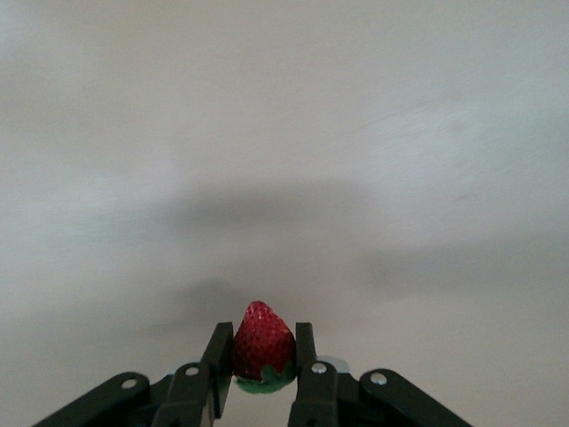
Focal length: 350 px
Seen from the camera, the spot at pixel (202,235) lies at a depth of 27 centimeters.
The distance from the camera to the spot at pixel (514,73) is 23 centimeters.
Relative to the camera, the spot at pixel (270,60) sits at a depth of 25 centimeters.
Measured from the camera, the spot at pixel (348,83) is 24 centimeters away.
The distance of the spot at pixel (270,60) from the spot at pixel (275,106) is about 3 centimeters.
